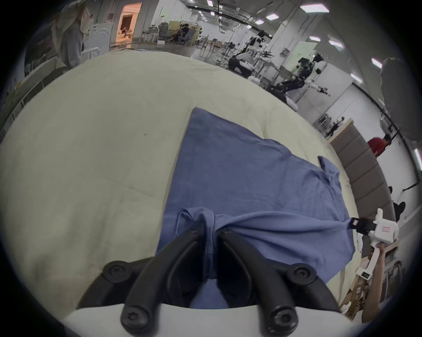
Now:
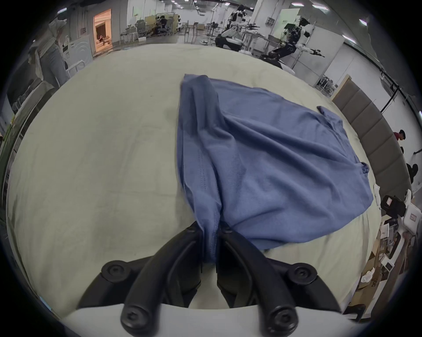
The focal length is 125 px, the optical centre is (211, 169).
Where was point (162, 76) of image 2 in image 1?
[165, 102]
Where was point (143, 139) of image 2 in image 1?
[126, 208]
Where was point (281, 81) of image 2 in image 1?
[289, 126]
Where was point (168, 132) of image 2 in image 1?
[158, 204]
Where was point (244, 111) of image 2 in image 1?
[250, 178]
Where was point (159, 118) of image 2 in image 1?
[149, 177]
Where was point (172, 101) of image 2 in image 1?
[169, 150]
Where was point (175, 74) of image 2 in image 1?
[181, 102]
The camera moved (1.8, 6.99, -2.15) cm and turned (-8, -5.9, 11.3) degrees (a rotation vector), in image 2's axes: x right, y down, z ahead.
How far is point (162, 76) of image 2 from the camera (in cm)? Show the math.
Match in image 1: (165, 102)
Lens distortion: too large to triangulate
Depth by eye ≈ 20.7 cm
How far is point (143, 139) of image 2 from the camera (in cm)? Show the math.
Match in image 1: (126, 208)
Lens distortion: too large to triangulate
Depth by eye ≈ 12.8 cm
